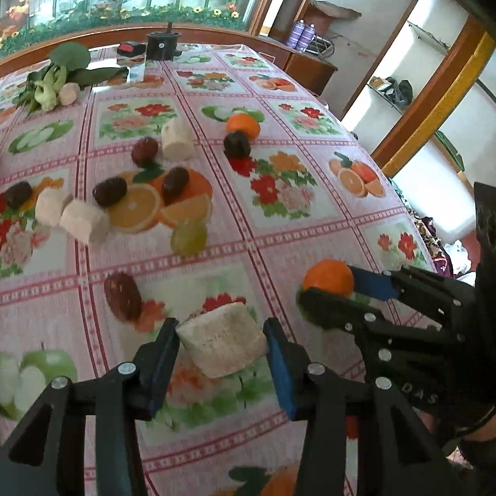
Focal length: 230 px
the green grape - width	2.3 centimeters.
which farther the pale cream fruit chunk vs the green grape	The green grape.
